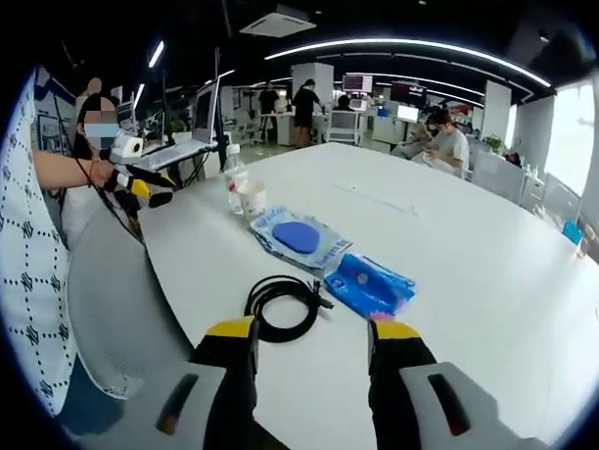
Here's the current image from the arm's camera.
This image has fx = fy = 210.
Input: The packet at (298, 237) is how far from the camera?
Output: 0.423 meters
Input: The wrapper at (370, 282) is how far from the camera?
Output: 0.306 meters
Input: Point (425, 224) is how far from the camera?
Output: 0.470 meters
Input: Point (174, 328) is how far from the camera?
Output: 0.260 meters
Input: Point (204, 192) is how far from the camera?
Output: 0.665 meters
Input: Point (467, 275) is how far from the camera?
Output: 0.314 meters
Input: Tell me which of point (364, 87) and point (152, 298) sits nearer to the lens.
Output: point (152, 298)
Input: Let me know the depth of point (422, 305).
Output: 0.277 meters
